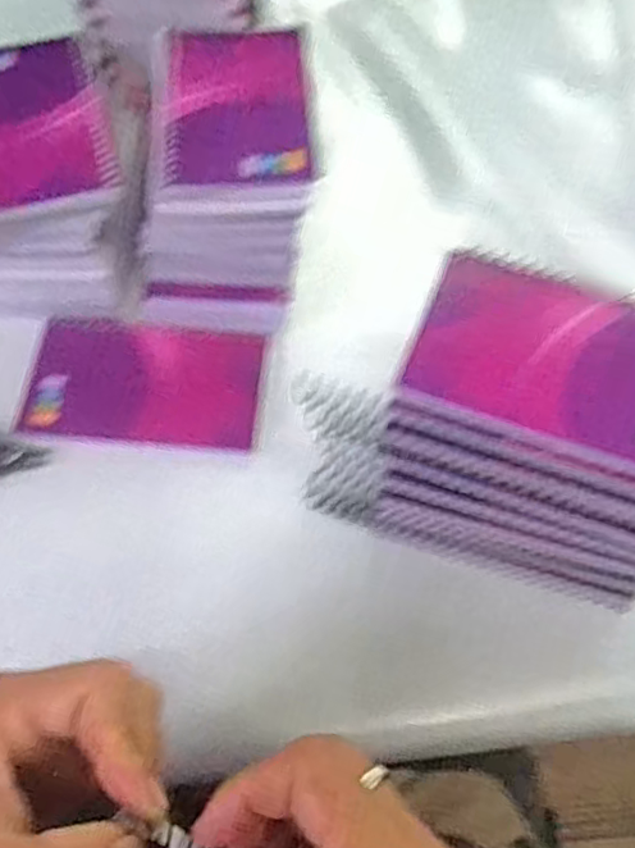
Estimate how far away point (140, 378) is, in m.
0.40
